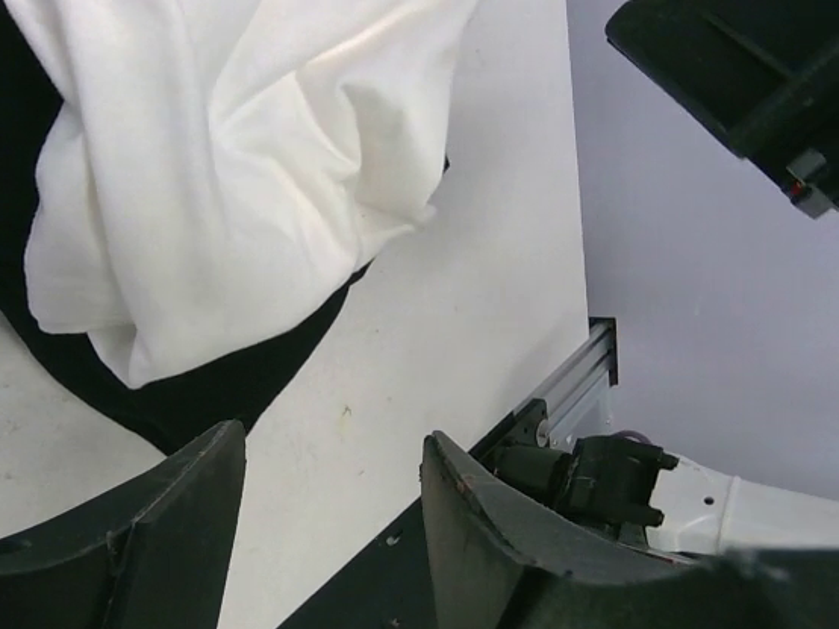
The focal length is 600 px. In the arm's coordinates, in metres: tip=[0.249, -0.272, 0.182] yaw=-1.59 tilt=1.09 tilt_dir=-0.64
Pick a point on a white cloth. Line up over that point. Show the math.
White cloth: pixel (241, 147)
Going straight down, the gripper lands at: (66, 387)
Gap right in the image ~ 0.046 m
Gap up in the image ~ 0.098 m
Image right, in the arm's axes = (cos(yaw), sin(yaw)) = (cos(-1.59), sin(-1.59)) = (-0.019, -1.000)
Image up, in the arm's axes = (-sin(yaw), cos(yaw)) = (1.000, -0.019)
Move = gap right * image right + gap up * image up = 0.046 * (-0.019, -1.000) + 0.098 * (1.000, -0.019) = (0.097, -0.048) m
Goal = tip + move = (0.249, -0.272) + (0.097, -0.048) = (0.346, -0.320) m
Distance to move = sqrt(0.097**2 + (-0.048)**2) = 0.108 m
Lined up before the move (within 0.02 m)? 0.108 >= 0.02, so no
